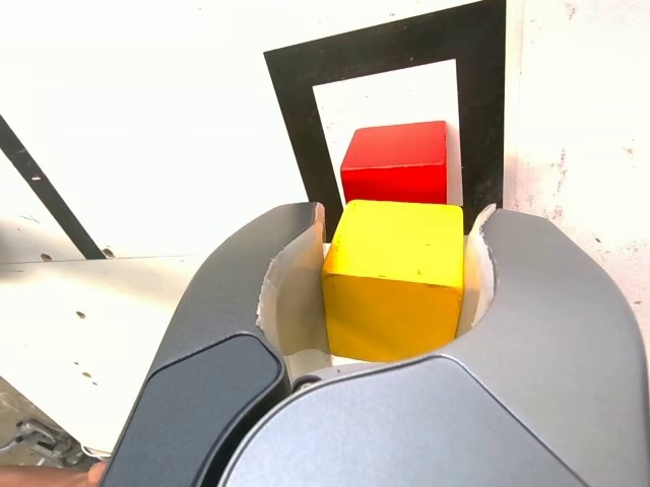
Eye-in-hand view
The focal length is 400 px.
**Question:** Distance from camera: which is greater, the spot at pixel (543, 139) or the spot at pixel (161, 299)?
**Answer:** The spot at pixel (161, 299)

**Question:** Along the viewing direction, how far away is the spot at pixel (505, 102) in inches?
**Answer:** 6.4 in

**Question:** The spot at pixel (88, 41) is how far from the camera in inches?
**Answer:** 7.4 in

